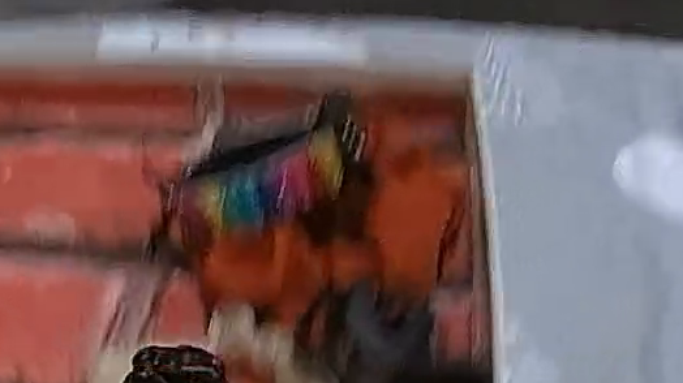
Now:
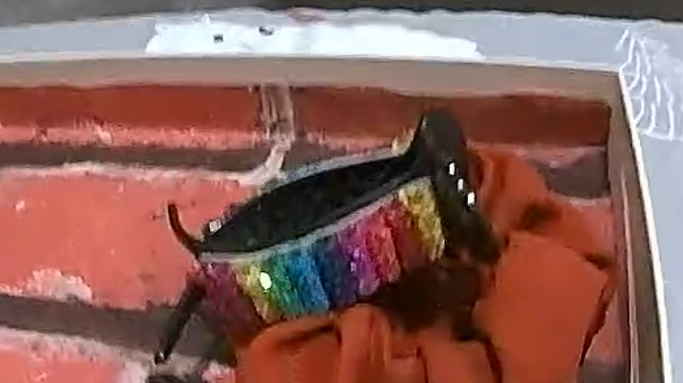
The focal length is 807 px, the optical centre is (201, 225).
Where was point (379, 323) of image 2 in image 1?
[299, 238]
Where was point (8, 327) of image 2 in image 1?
[11, 258]
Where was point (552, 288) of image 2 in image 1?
[417, 210]
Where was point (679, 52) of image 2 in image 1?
[532, 53]
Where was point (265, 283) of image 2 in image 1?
[220, 207]
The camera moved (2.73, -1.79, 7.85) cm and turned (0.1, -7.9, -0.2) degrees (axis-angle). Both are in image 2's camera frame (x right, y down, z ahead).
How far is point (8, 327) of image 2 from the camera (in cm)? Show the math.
Same point in image 1: (11, 258)
Lens distortion: small
With the camera's turn undone = (11, 258) rotated by (-0.1, 7.9, 0.2) degrees = (125, 258)
Shift in x = 125 - 8 = 117 px
Pixels from centre = 125 - 201 = -76 px
Depth = (focal length * move right - pixels from centre * move ahead) / shift = (807 * 2.73 - (-76) * 7.85) / 117 = (2203.11 - (-596.6)) / 117 = 2799.71 / 117 = 23.9 cm
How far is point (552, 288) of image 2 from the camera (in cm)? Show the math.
Same point in image 1: (417, 210)
Lens distortion: too large to triangulate
Estimated depth ≈ 16.5 cm
